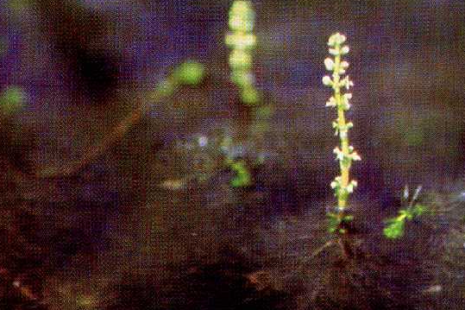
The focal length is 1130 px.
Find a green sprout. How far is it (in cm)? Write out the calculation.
Position in the image: (340, 123)
Endpoints: (338, 32), (338, 227)
Span in the image = 227 - 32 = 195 px
True span ~ 8.9 cm
Distance = focal length * true span / span in the image = 1130 * 8.9 / 195 = 51.6 cm
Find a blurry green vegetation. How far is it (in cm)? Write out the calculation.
Position in the image: (242, 50)
Endpoints: (239, 0), (246, 104)
Span in the image = sqrt((246 - 239)**2 + (104 - 0)**2) = 104 px
True span ~ 4.7 cm
Distance = focal length * true span / span in the image = 1130 * 4.7 / 104 = 51.1 cm
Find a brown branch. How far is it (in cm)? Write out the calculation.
Position in the image: (103, 142)
Endpoints: (40, 177), (157, 100)
Span in the image = sqrt((157 - 40)**2 + (177 - 100)**2) = 140 px
True span ~ 6.4 cm
Distance = focal length * true span / span in the image = 1130 * 6.4 / 140 = 51.7 cm
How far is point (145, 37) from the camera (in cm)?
51.6
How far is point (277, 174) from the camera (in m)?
0.518
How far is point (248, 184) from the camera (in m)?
0.517
